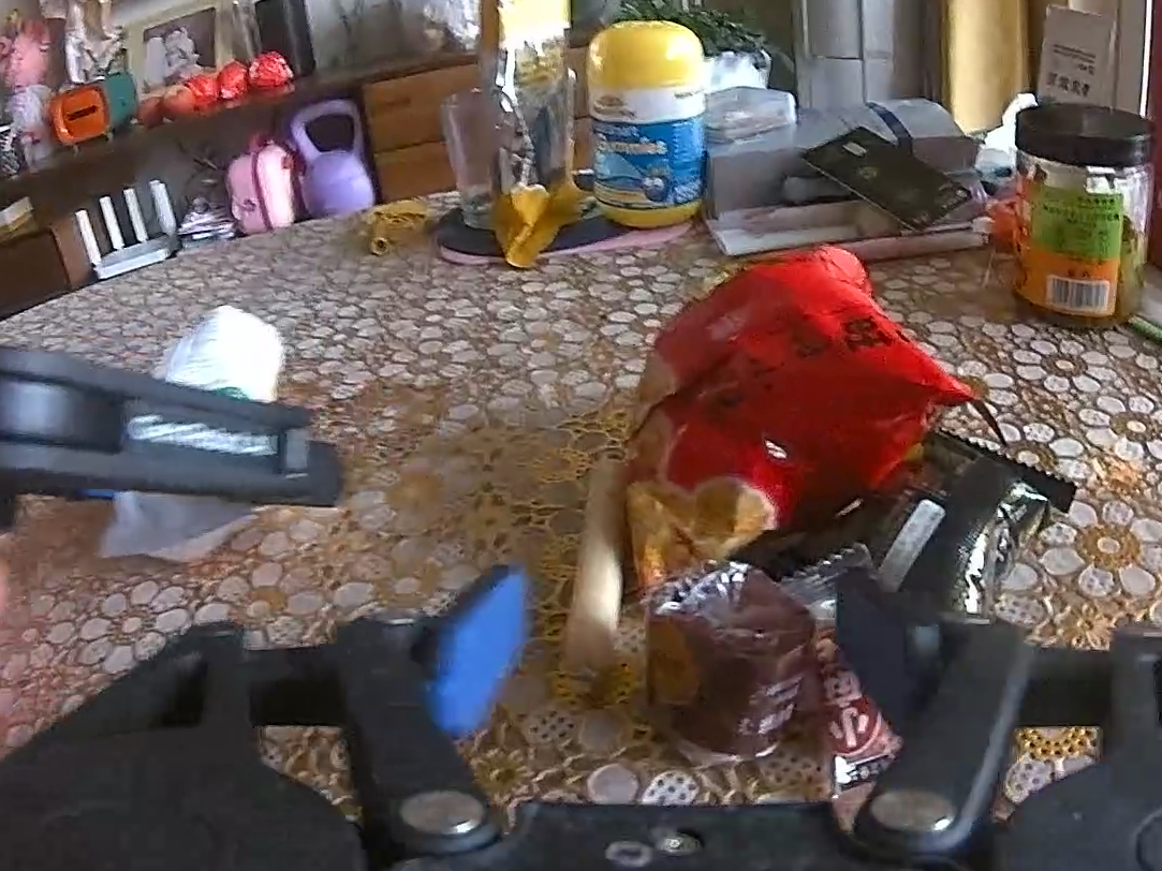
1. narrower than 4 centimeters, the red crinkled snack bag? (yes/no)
no
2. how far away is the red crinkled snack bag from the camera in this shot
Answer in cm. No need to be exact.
18 centimeters
